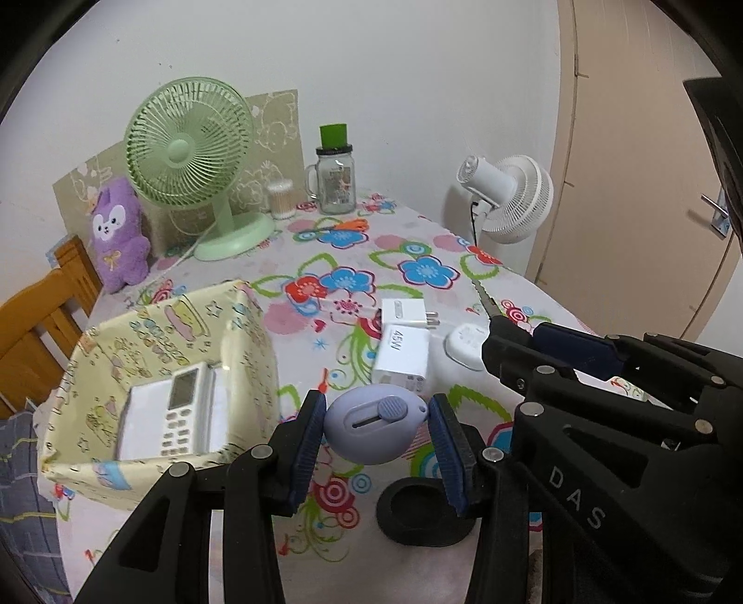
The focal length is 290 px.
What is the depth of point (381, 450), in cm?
10.6
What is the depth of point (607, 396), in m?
0.061
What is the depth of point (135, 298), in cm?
37.1
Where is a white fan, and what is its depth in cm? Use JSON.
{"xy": [508, 198], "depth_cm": 68.5}
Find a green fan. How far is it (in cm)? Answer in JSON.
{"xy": [195, 153], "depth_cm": 28.3}
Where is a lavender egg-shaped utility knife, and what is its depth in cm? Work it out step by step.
Pixel: (374, 423)
Endpoints: (335, 399), (411, 444)
Size in pixels = √((411 - 335)² + (444 - 399)²) = 88 px
Real size ≈ 3.7 cm
Depth = focal length · real size / size in pixels = 290 · 3.7 / 88 = 12.2 cm
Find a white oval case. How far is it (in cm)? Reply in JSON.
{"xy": [466, 344], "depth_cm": 26.2}
